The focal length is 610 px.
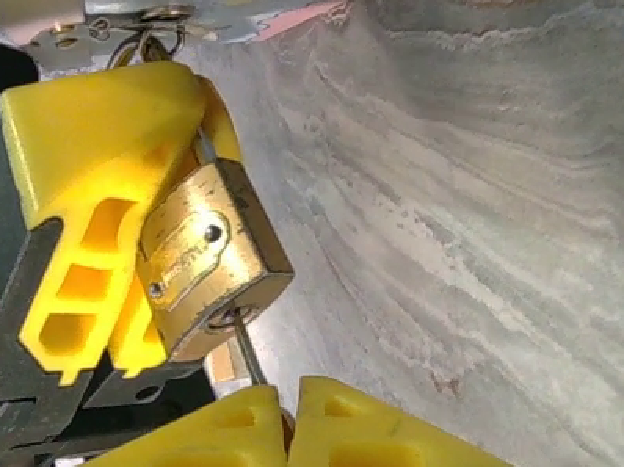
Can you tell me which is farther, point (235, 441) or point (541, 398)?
point (541, 398)

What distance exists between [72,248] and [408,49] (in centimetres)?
7.4

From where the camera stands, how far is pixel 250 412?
83 millimetres

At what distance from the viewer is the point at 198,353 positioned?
0.117 metres

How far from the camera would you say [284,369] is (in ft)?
0.904

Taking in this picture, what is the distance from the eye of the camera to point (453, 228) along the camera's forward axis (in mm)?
116

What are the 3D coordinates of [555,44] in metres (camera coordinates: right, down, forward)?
(0.032, -0.025, 0.081)

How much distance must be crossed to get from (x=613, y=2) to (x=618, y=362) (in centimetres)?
4.6

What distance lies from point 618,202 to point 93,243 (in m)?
0.087

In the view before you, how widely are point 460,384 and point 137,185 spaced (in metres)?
0.074

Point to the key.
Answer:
(243, 348)

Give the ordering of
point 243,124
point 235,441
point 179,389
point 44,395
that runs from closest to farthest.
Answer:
point 235,441, point 44,395, point 179,389, point 243,124

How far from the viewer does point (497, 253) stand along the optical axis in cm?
10.4

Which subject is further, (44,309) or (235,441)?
(44,309)

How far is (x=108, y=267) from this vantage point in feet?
0.385

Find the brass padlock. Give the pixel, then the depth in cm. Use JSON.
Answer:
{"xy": [201, 253], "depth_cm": 10.7}

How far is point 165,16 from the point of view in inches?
4.47

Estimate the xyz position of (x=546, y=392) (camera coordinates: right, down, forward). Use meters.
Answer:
(0.036, 0.025, 0.099)

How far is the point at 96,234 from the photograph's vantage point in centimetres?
11.3
